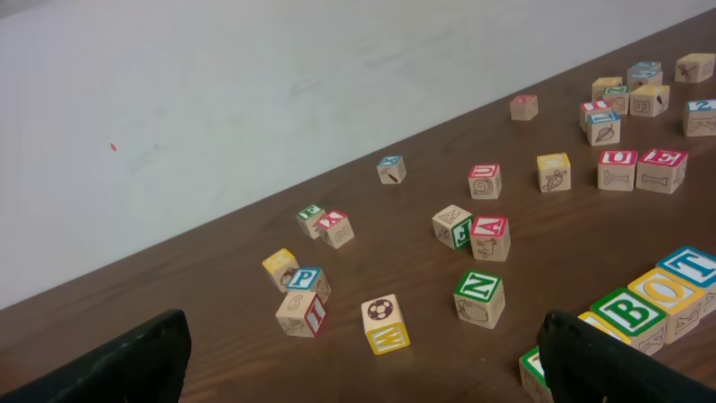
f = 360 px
Does the gap between the lens and the surface at column 568, row 130 exceed 100cm? (Y/N)
Answer: N
Say the depth of the surface at column 354, row 114. (in centimetres)
Answer: 60.6cm or so.
Is the surface at column 457, row 249 less than 30cm from the camera? (Y/N)
Answer: N
I'd like the distance from the camera to the surface at column 628, row 376. (in centimetres)
Answer: Approximately 6.2cm.
Quick one: depth of the surface at column 321, row 96? (in centimetres)
Answer: About 58.0cm.
Estimate the real-world distance between the surface at column 321, row 96 and the surface at column 81, row 275. (in centimetres)
Answer: They're about 49.3cm apart.
How much is the distance from the surface at column 674, row 298 to the surface at column 354, row 114? (in centimetres)
Answer: About 48.1cm.
